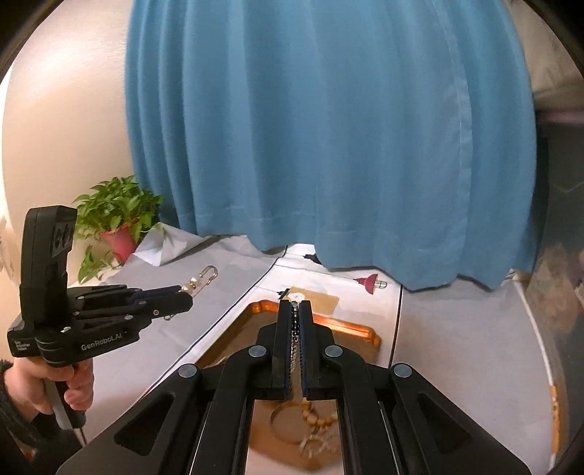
Operator: The blue curtain at pixel x=329, y=128 is how far from pixel x=314, y=128? Tell me briefly.
Robot: About 4.3 centimeters apart.
Operator: Pixel x=334, y=143 is how far from pixel x=269, y=340? Tell me briefly.
Robot: About 38.5 centimeters apart.
Operator: Pixel x=420, y=143 is how far from pixel x=373, y=302? Tell me briefly.
Robot: About 31.2 centimeters apart.
Operator: Pixel x=387, y=256 is how far from pixel x=326, y=218? Tell me briefly.
Robot: About 15.1 centimeters apart.
Operator: At what distance from the camera does pixel x=269, y=340 appear? Tell me briefly.
Robot: 8.9 centimeters from the camera.
Operator: Need the closer of pixel x=420, y=143 and the blue curtain at pixel x=329, y=128 to the camera. Tell me briefly.
Robot: Closer: pixel x=420, y=143
